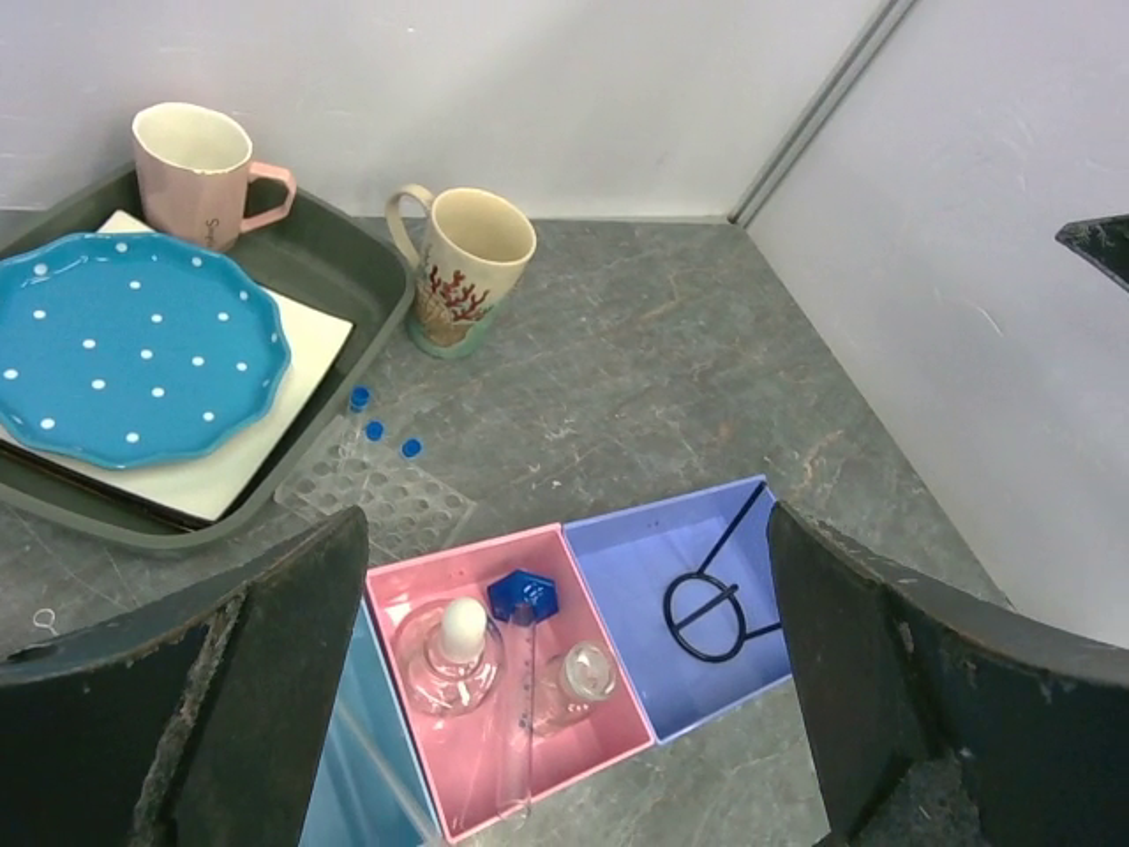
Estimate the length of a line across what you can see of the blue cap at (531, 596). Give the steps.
Physical size ~ 5.0 cm
Edges: (489, 596), (556, 596)
Size in pixels = 556 - 489 = 67 px
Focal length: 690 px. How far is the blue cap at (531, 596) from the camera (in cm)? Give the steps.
Depth = focal length * physical size / size in pixels = 690 * 5.0 / 67 = 51.5 cm
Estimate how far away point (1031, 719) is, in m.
0.06
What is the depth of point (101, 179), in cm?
54.0
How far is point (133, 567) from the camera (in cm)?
45.8
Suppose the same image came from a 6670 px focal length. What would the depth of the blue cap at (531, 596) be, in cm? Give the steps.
Depth = focal length * physical size / size in pixels = 6670 * 5.0 / 67 = 497.8 cm
